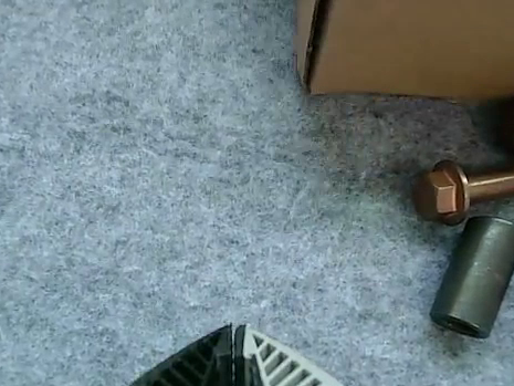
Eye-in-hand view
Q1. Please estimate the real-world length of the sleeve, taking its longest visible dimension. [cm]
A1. approx. 3.4 cm

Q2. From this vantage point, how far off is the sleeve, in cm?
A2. approx. 14.0 cm

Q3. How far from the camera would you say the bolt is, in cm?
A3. approx. 15.0 cm

